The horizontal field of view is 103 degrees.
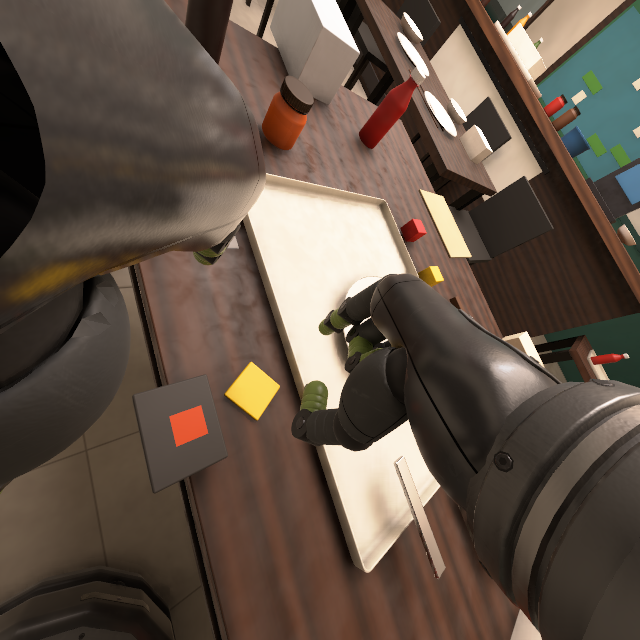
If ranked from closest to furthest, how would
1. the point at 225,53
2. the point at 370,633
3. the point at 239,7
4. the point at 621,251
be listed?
the point at 370,633 < the point at 225,53 < the point at 621,251 < the point at 239,7

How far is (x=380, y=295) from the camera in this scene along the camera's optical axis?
128 mm

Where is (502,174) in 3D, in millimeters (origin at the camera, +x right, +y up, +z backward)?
(1450, 1156, -2021)

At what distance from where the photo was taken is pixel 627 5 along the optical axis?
8.586ft

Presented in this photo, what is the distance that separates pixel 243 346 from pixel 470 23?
10.542 feet

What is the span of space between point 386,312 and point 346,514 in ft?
0.97

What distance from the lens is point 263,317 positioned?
0.35 m

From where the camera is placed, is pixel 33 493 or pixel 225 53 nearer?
pixel 225 53

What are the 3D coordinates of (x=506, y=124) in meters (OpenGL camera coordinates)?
(1.433, 1.502, -1.954)

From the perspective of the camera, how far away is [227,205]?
4.1 cm

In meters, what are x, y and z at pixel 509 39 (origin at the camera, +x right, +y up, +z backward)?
(1.522, 2.253, -2.043)

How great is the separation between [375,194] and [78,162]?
71.4 centimetres

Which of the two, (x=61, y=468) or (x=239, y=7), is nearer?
(x=61, y=468)

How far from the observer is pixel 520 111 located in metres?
1.89

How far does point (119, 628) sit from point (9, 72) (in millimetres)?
874

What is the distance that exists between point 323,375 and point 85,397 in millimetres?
349

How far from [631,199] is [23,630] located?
3379 mm

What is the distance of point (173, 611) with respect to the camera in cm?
72.5

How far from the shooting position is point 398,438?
0.41 meters

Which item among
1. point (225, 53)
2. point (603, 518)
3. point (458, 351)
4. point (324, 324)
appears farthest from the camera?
point (225, 53)

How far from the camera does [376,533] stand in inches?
13.13

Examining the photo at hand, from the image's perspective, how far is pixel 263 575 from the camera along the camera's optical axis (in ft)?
0.83

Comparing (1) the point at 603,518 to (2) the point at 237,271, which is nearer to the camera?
(1) the point at 603,518
